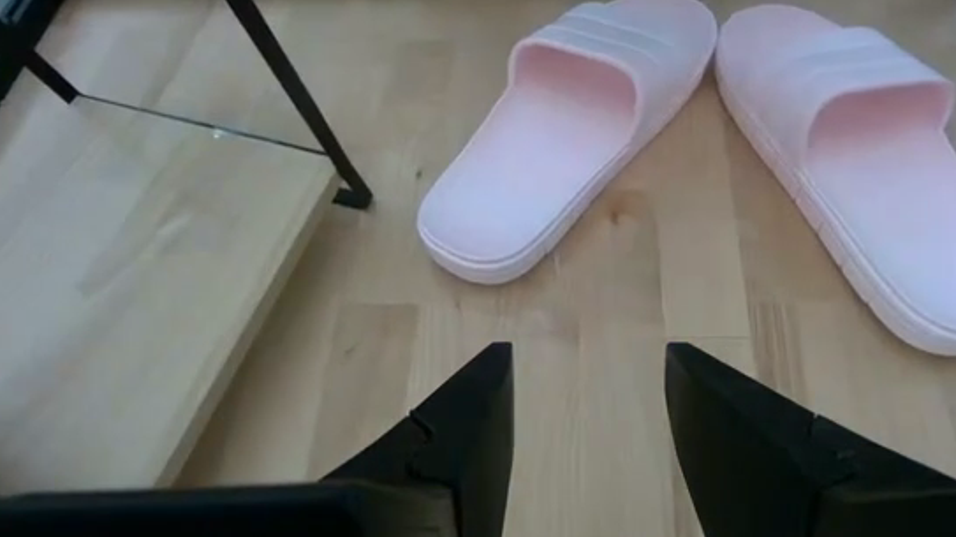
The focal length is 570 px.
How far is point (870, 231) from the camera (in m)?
0.306
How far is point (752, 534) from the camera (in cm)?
7.2
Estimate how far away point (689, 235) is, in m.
0.343
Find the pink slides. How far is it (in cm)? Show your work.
Location: (560, 134)
Opposite edges: (507, 75), (616, 175)
Size in pixels = sqrt((616 - 507)^2 + (175 - 75)^2) = 148 px
True size: about 9.5 cm
Distance from the camera = focal length * true size / size in pixels = 570 * 9.5 / 148 = 36.6 cm
